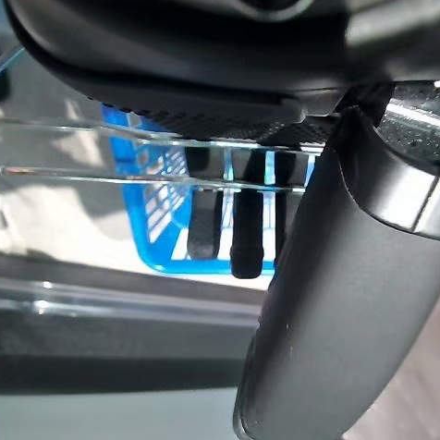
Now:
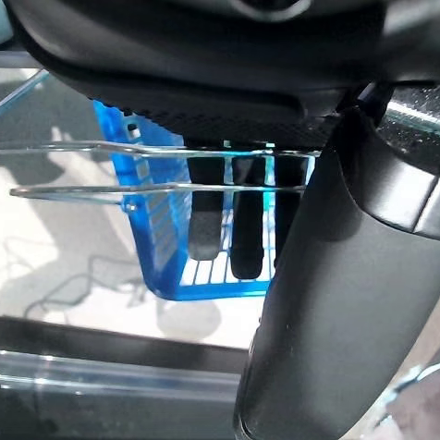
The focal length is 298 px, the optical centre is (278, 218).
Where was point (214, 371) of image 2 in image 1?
[211, 300]
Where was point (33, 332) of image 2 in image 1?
[41, 266]
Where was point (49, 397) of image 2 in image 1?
[65, 319]
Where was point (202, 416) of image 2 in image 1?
[202, 336]
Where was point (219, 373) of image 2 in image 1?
[215, 302]
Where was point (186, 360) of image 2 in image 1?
[185, 292]
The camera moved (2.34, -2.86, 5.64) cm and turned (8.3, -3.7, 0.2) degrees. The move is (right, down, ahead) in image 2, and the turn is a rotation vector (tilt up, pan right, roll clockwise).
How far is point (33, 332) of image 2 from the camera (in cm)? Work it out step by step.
Same point in image 1: (41, 266)
Lens distortion: small
Without the rotation = (41, 266) rotated by (-8.3, 3.7, -0.2) degrees = (64, 309)
Parallax in x = 64 − 33 = 31 px
Pixels from centre = 64 − 278 = -214 px
Depth = (focal length × move right − pixels from centre × move ahead) / parallax = (298 × 2.34 − (-214) × 5.64) / 31 = (697.32 − (-1206.96)) / 31 = 1904.28 / 31 = 61.4 cm
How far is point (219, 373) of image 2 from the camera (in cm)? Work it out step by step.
Same point in image 1: (215, 302)
Lens distortion: small
Without the rotation = (215, 302) rotated by (-8.3, 3.7, -0.2) degrees = (232, 350)
Parallax in y = 350 − 373 = -23 px
Pixels from centre = 350 − 218 = 132 px
Depth = (focal length × move down − pixels from centre × move ahead) / parallax = (298 × (-2.86) − 132 × 5.64) / (-23) = (-852.28 − 744.48) / (-23) = -1596.76 / (-23) = 69.4 cm
